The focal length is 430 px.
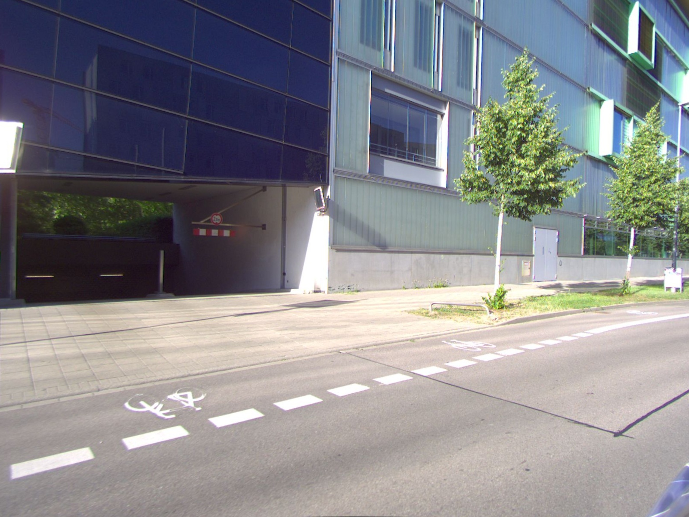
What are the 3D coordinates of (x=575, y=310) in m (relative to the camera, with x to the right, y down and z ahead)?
(6.71, 1.45, 12.26)

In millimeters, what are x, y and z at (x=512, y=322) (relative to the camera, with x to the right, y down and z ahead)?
(4080, 1483, 10263)

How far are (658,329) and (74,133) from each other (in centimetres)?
1335

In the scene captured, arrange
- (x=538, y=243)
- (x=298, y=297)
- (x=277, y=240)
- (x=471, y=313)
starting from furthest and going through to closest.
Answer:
(x=538, y=243), (x=277, y=240), (x=298, y=297), (x=471, y=313)

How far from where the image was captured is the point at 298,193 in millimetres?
14269

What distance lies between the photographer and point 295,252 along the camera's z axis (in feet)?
47.5

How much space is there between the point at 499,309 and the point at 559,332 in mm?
2684

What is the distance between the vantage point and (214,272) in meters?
20.4

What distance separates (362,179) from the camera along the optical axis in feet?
47.0

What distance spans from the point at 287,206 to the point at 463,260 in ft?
25.2

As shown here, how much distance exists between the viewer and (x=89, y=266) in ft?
77.7

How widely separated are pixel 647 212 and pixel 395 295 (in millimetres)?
10783

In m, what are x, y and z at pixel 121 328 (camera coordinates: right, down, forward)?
(-3.88, 1.17, 7.57)

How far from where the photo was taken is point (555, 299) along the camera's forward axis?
14.9 m

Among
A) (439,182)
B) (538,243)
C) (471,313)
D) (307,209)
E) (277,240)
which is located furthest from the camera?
(538,243)

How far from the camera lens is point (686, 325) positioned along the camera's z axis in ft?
32.5

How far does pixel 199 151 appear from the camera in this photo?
10.8 m

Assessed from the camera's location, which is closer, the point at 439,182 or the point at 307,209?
the point at 307,209

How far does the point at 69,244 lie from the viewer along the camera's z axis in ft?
71.2

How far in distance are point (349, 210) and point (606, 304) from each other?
29.0 feet

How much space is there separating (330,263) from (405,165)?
16.0ft

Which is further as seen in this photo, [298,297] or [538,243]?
[538,243]
